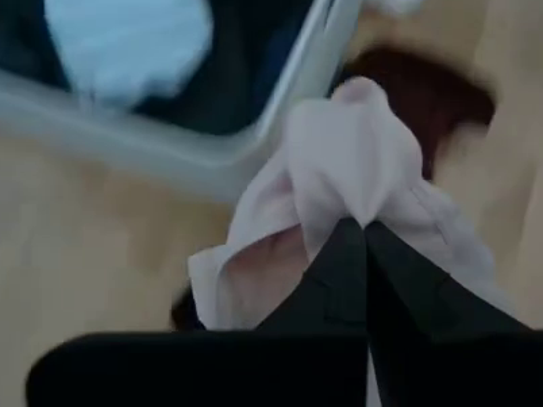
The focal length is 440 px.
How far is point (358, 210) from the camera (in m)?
0.111
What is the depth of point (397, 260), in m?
0.083
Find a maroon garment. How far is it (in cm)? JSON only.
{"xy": [438, 100], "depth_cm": 39.0}
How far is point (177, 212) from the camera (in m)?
0.408
